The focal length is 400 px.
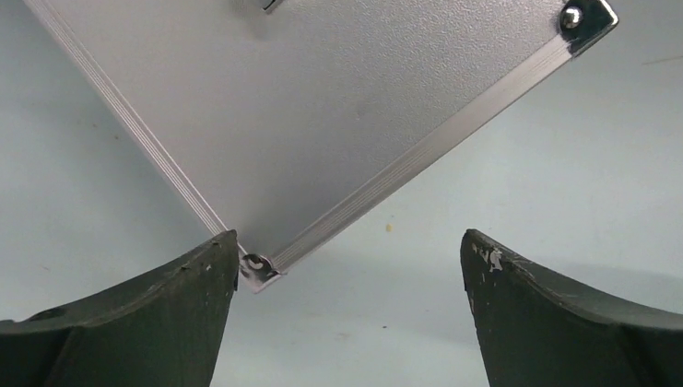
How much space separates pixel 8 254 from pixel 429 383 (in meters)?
0.408

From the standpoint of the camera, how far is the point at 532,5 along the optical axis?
11.9cm

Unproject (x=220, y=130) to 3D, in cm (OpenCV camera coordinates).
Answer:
(-4.6, -2.4, 15.4)

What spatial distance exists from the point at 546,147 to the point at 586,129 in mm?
28

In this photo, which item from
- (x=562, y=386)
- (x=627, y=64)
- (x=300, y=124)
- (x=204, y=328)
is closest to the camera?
(x=562, y=386)

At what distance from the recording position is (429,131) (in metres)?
0.134

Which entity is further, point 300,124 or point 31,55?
point 31,55

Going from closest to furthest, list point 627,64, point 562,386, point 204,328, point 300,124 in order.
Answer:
point 562,386
point 204,328
point 300,124
point 627,64

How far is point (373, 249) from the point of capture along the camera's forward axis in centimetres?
31.1

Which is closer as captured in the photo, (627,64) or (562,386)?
(562,386)

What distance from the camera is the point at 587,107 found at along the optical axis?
0.261m

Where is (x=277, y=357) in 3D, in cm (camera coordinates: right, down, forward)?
(-5.5, 14.3, 34.7)

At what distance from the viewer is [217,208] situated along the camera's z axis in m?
0.161

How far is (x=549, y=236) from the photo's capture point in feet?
0.923

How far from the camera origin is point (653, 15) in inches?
9.59

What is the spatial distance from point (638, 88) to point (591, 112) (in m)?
0.032

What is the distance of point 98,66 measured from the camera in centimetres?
16.2

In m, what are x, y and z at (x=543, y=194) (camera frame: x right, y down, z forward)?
(0.144, 0.001, 0.277)

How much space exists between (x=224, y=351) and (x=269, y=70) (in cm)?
29.5

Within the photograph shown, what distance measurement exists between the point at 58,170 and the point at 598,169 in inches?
17.31

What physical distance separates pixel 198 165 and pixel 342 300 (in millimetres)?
201

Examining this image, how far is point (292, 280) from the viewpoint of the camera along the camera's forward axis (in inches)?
13.03

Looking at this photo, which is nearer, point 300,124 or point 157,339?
point 157,339
